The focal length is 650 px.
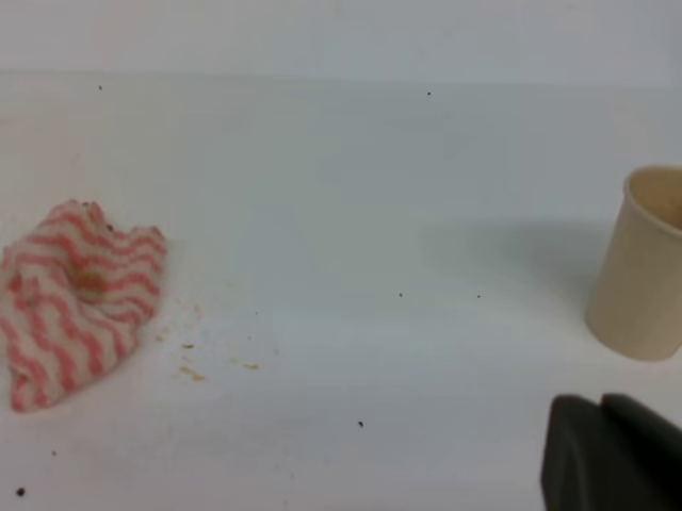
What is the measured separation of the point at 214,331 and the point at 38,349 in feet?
0.28

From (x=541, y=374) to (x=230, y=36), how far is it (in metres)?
0.37

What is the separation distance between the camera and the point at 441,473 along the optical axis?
293mm

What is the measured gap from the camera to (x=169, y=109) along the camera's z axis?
1.659 feet

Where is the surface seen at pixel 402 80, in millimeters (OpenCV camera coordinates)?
(67, -178, 596)

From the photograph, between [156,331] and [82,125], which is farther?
[82,125]

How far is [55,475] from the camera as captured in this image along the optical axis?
26.6 cm

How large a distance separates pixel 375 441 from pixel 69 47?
39.8 cm

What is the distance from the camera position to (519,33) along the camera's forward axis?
0.60m

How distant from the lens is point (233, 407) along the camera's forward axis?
303 mm

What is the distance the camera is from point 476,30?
584 mm

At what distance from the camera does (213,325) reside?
341 mm

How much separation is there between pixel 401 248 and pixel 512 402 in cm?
12.6

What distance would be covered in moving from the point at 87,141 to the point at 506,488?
1.156ft

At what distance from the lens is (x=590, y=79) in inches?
25.72

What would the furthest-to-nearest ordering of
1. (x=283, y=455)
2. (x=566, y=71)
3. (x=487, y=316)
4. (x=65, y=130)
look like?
(x=566, y=71)
(x=65, y=130)
(x=487, y=316)
(x=283, y=455)

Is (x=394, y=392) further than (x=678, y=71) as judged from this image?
No

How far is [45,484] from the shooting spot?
10.32 inches

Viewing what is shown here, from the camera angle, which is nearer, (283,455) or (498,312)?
(283,455)

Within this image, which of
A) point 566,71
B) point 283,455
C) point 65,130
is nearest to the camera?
point 283,455

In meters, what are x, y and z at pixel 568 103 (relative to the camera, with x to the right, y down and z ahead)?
(0.227, -0.162, 0.619)

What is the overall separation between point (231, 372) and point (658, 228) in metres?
0.22

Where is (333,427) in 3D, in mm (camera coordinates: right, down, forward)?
(2, 71, 303)
